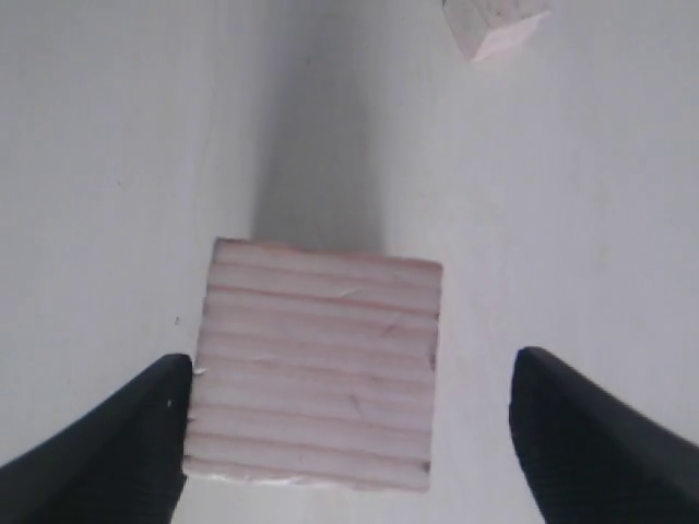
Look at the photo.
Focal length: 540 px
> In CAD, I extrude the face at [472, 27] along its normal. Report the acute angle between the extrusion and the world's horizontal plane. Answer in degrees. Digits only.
1
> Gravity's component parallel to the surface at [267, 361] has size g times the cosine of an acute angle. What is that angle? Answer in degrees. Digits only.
89
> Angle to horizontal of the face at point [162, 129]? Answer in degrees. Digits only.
0
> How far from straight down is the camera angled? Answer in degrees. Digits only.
8
